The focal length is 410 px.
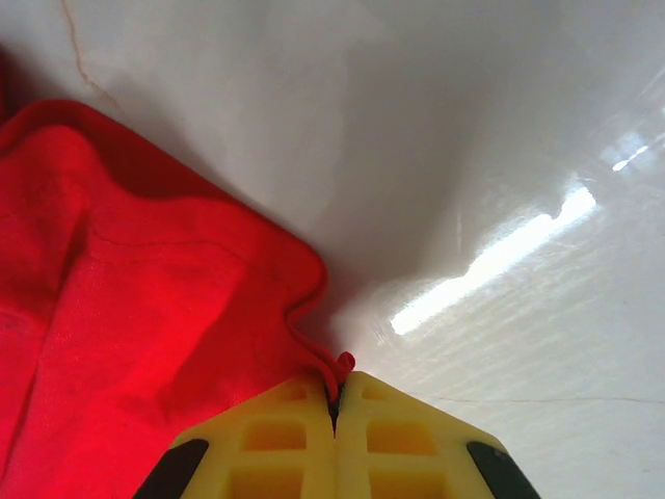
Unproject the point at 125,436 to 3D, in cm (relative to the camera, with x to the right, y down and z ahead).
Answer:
(-7.0, 6.4, 13.8)

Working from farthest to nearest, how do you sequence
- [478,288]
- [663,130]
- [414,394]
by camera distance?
1. [414,394]
2. [478,288]
3. [663,130]

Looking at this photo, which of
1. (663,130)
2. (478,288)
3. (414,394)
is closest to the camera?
(663,130)

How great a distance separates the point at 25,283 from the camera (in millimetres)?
110

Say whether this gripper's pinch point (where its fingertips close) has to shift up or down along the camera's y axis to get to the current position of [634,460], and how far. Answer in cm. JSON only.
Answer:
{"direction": "down", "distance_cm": 2.6}

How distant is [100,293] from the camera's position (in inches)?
4.19

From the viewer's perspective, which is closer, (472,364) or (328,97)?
(328,97)

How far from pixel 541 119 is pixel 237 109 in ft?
0.188

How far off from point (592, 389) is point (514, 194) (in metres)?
0.061

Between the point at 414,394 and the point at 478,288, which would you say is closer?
the point at 478,288

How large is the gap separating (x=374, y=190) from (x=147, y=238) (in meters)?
0.055

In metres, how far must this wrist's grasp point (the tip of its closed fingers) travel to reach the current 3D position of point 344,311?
0.023

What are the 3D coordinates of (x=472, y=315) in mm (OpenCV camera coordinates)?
(34, 16, 99)

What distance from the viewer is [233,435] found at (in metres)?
0.065

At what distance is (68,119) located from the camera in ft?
0.293

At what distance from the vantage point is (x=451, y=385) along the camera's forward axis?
0.115 m

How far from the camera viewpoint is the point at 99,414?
134 millimetres

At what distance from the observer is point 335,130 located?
8.0 cm

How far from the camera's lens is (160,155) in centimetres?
9.1

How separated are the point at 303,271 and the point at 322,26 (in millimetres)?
52

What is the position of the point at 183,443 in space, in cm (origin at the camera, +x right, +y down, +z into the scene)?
(-2.2, 3.0, 6.2)

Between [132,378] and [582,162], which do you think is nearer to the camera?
[582,162]

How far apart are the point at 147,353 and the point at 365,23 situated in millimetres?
102

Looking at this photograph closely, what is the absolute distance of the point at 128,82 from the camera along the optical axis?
0.085 meters

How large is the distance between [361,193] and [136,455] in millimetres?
126

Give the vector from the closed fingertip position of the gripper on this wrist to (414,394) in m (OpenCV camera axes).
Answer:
(0.024, 0.010, 0.028)

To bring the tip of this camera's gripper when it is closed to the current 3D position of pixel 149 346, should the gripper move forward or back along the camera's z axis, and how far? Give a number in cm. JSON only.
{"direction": "forward", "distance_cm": 2.1}
